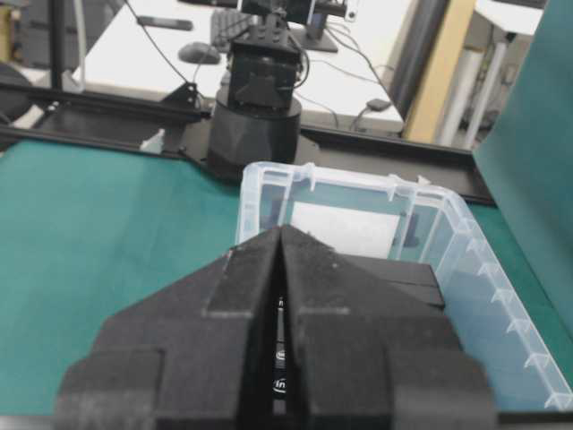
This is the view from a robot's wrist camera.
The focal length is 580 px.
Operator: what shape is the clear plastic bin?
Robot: roughly rectangular with rounded corners
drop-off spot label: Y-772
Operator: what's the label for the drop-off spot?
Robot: the drop-off spot is labeled Y-772.
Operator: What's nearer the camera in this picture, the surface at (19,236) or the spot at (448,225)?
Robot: the spot at (448,225)
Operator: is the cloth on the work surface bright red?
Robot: no, the surface is covered in a teal green color.
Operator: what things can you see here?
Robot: clear bin, black gripper fingers, black robot base, computer mouse, white table, cables
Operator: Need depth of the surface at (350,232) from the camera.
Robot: ~19.5 inches
